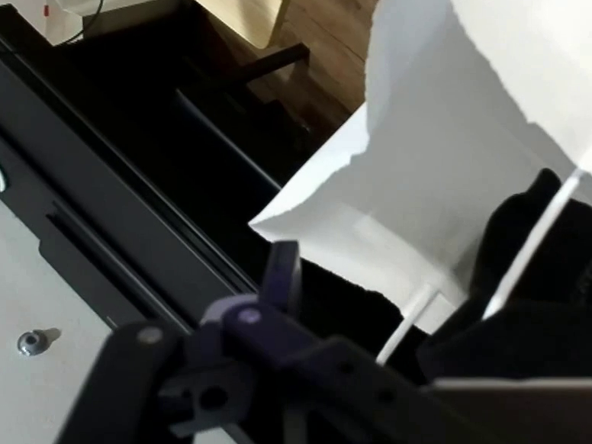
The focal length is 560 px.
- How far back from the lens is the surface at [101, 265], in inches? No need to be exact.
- The depth is 61 in.
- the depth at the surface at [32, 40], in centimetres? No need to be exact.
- Depth: 155 cm.
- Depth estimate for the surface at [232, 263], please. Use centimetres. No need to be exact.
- Approximately 123 cm.
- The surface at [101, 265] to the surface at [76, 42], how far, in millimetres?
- I'd say 806 mm.
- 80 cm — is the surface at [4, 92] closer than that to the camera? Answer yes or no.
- no
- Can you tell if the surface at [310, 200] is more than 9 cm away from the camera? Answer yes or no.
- yes
